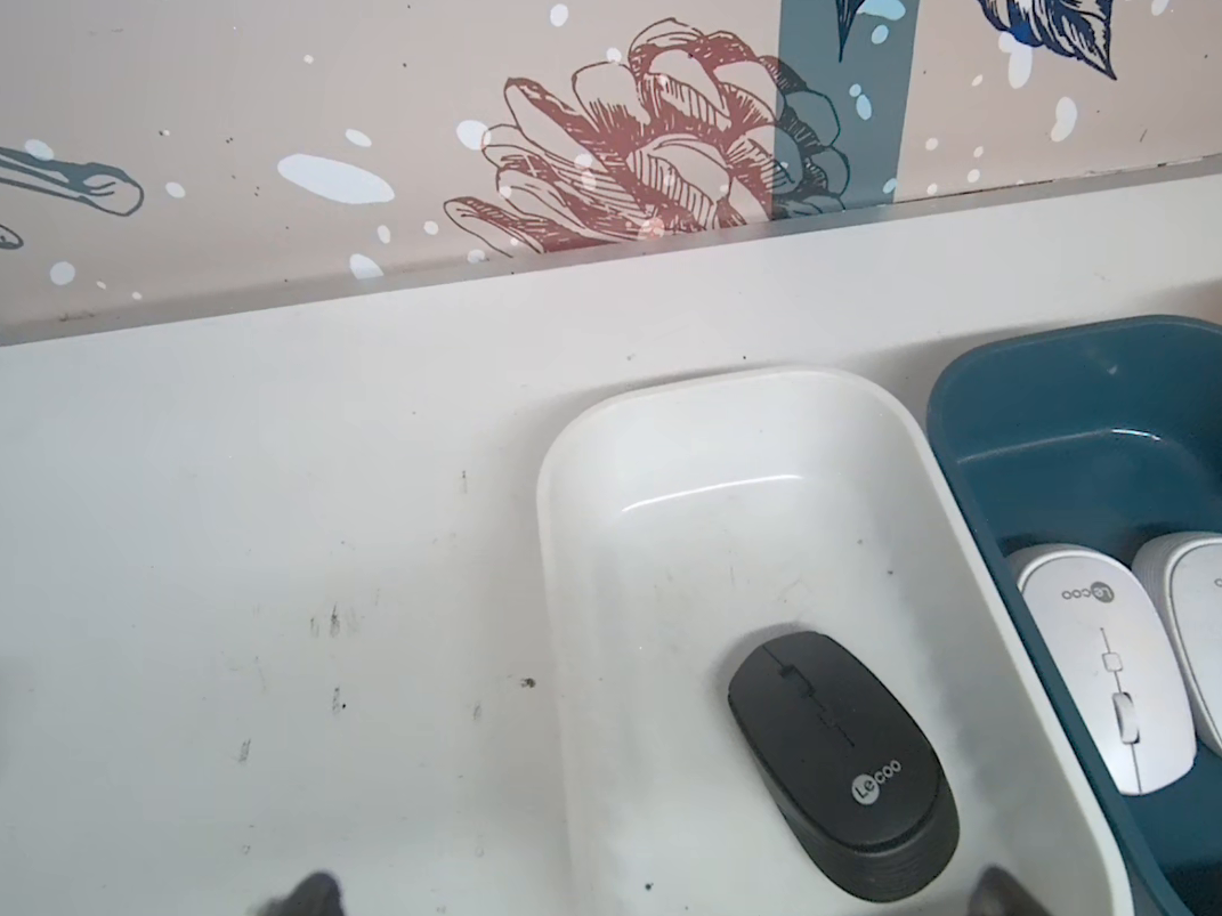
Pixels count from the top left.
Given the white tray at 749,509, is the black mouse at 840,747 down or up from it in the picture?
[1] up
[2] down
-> [2]
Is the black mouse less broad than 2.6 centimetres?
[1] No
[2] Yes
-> [1]
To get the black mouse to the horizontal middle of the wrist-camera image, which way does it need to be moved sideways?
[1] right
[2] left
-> [2]
